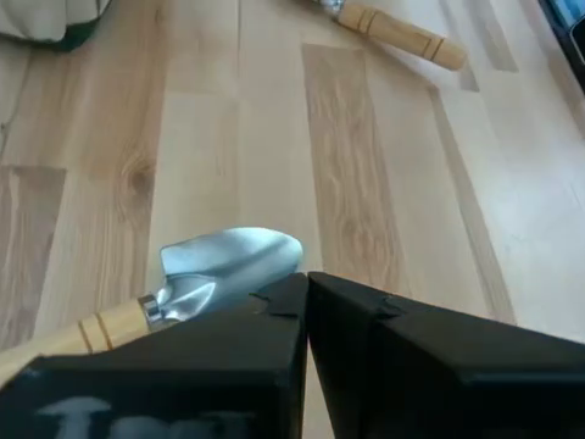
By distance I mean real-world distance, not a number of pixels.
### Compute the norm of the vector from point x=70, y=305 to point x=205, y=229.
approx 6.9 centimeters

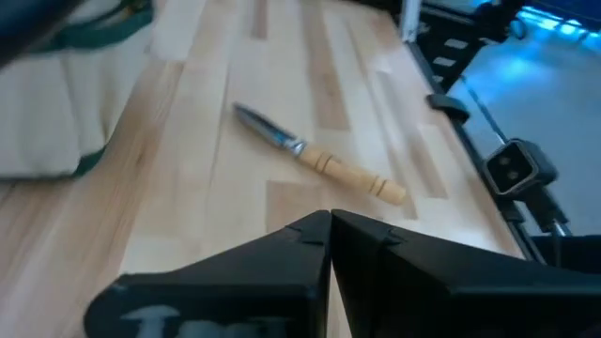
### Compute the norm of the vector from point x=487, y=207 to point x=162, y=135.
approx 30.7 centimeters

